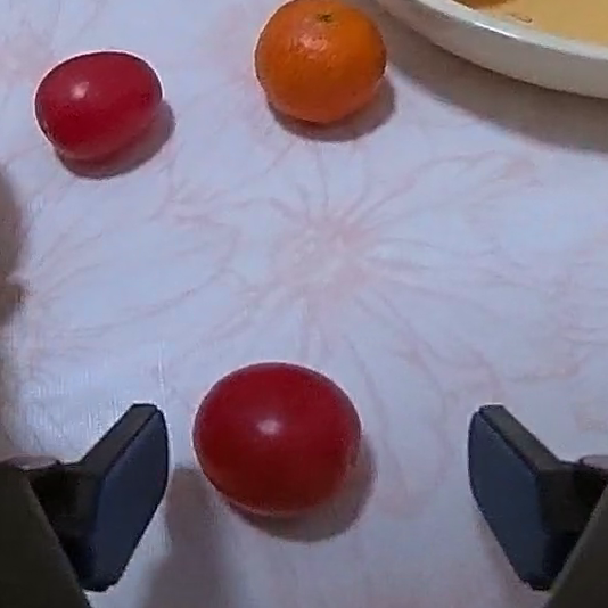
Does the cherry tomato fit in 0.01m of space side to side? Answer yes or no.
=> No.
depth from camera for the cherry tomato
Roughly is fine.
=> 0.16m.
